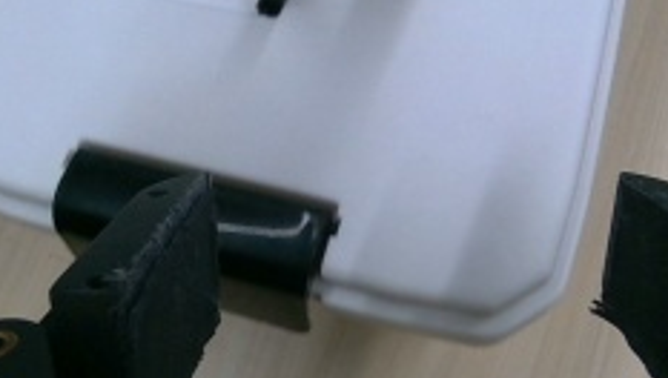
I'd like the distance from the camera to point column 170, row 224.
approx. 0.08 metres
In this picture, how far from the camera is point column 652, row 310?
approx. 0.09 metres
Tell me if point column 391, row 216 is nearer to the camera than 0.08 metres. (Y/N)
N
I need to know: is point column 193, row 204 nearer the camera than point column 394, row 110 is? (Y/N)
Y
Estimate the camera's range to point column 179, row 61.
approx. 0.16 metres
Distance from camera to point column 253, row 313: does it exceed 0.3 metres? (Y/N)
N
